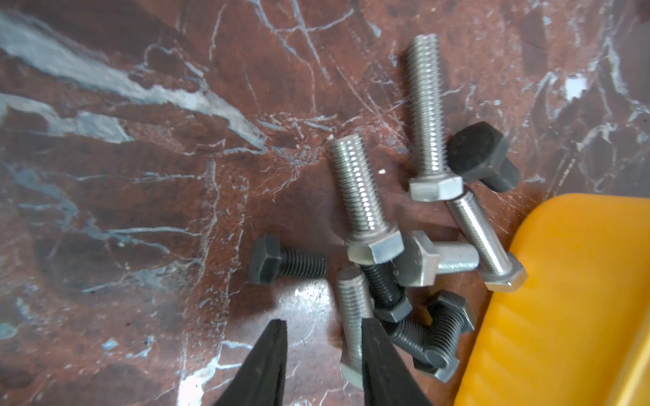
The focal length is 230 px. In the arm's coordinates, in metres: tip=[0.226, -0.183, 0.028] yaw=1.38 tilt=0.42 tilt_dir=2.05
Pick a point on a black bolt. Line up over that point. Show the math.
Black bolt: pixel (477, 147)
Where the gripper would land: (310, 302)
Error right in the picture ≈ 0.076 m
Error up in the picture ≈ 0.070 m
Picture right, in the arm's axes = (cos(yaw), sin(yaw)) = (cos(1.38), sin(1.38)) = (0.190, 0.982)
Picture up, in the arm's axes = (-sin(yaw), cos(yaw)) = (-0.982, 0.190)
Move = error right × picture right + error up × picture up = 0.076 × (0.190, 0.982) + 0.070 × (-0.982, 0.190) = (-0.054, 0.088) m
New position = tip + move = (0.226, -0.183) + (-0.054, 0.088) = (0.172, -0.095) m
Length of the move = √((-0.054)² + 0.088²) = 0.103 m
Lined up before the move (within 0.02 m)? 0.103 ≥ 0.02, so no
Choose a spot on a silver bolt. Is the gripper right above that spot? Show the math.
Silver bolt: pixel (375, 244)
Where the gripper would land: (310, 302)
Error right in the picture ≈ 0.020 m
Error up in the picture ≈ 0.034 m
Picture right, in the arm's axes = (cos(yaw), sin(yaw)) = (cos(1.38), sin(1.38)) = (0.190, 0.982)
Picture up, in the arm's axes = (-sin(yaw), cos(yaw)) = (-0.982, 0.190)
Move = error right × picture right + error up × picture up = 0.020 × (0.190, 0.982) + 0.034 × (-0.982, 0.190) = (-0.030, 0.026) m
New position = tip + move = (0.226, -0.183) + (-0.030, 0.026) = (0.196, -0.157) m
Length of the move = √((-0.030)² + 0.026²) = 0.040 m
Lined up (within 0.02 m)? 0.040 ≥ 0.02, so no
